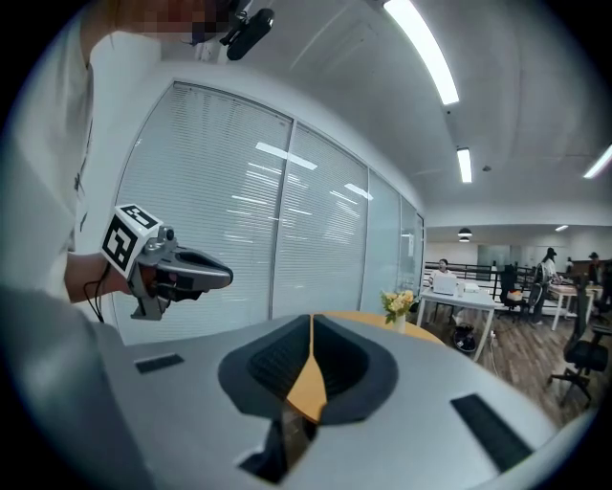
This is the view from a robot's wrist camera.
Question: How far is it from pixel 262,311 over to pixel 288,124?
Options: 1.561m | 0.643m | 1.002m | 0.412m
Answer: 1.561m

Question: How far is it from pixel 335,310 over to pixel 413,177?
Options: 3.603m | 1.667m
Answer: 3.603m

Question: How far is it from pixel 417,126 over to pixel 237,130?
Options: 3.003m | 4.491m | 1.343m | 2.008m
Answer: 3.003m

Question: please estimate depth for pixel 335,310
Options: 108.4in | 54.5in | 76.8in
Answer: 54.5in

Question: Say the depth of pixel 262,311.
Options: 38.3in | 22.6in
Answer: 38.3in

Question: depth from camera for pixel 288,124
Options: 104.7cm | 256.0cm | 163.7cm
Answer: 104.7cm

